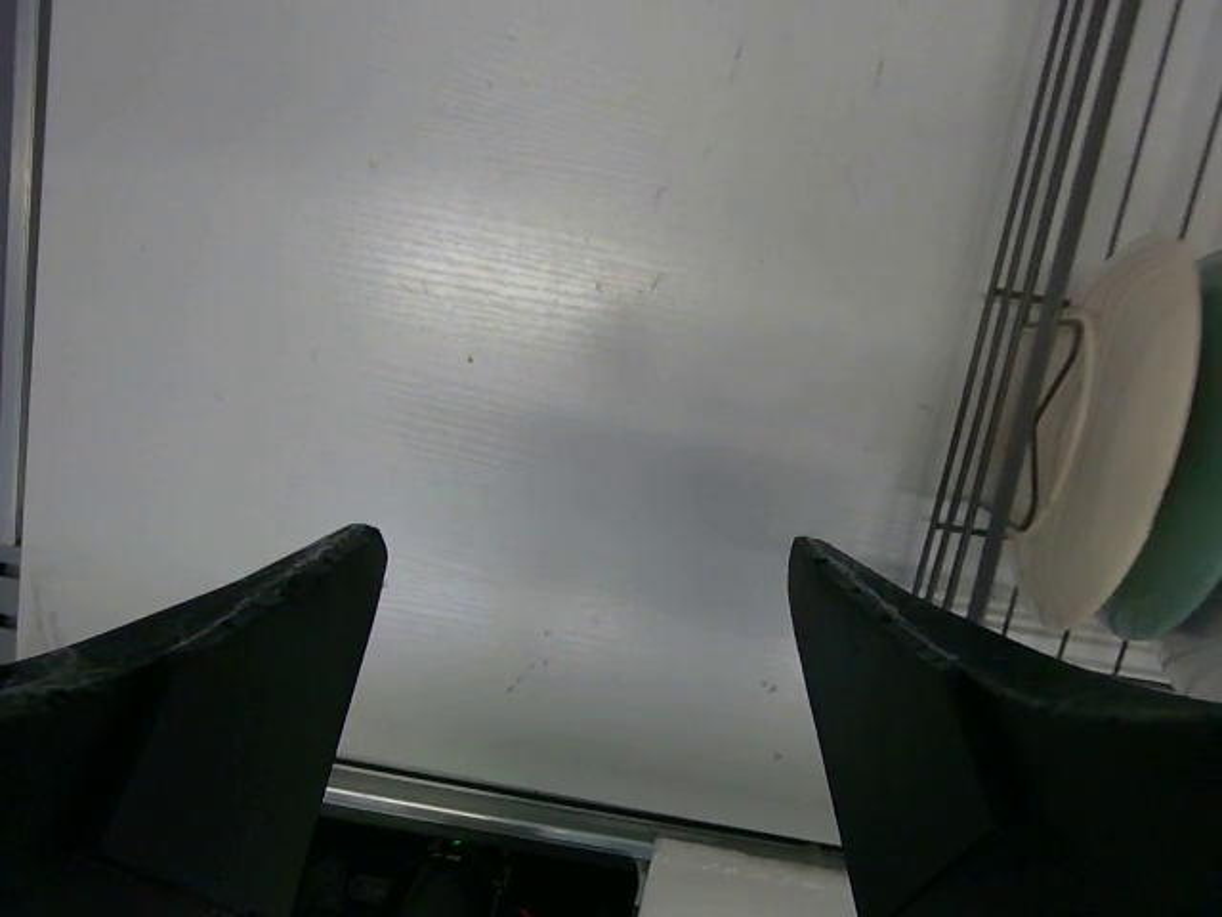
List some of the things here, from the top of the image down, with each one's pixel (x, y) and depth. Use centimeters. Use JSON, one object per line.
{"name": "metal wire dish rack", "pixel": [1117, 146], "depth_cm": 33.8}
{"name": "white plate", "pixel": [1110, 444], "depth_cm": 24.0}
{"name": "green plate", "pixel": [1179, 566], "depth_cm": 23.8}

